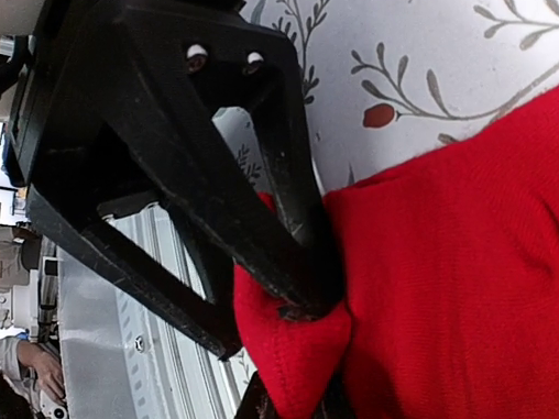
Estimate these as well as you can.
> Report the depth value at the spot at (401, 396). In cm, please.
7.4 centimeters
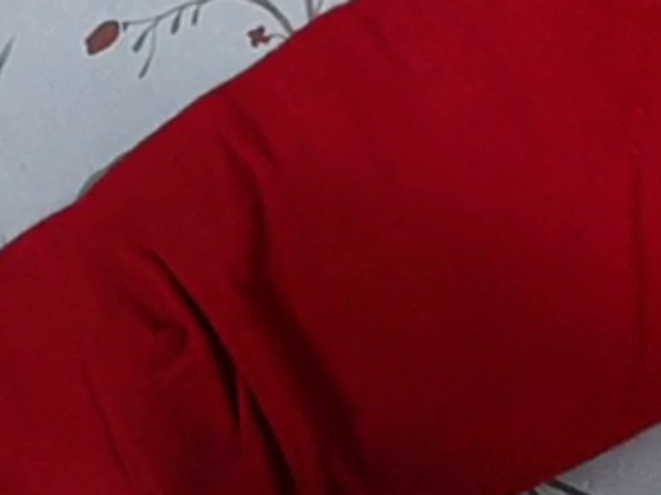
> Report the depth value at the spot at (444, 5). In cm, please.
11.7 centimeters
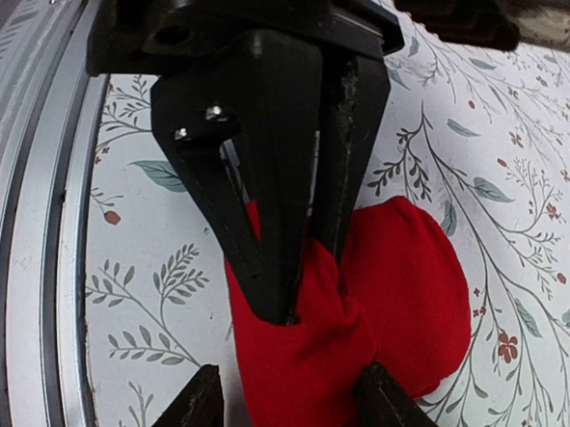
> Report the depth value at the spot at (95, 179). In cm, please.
13.8 centimeters
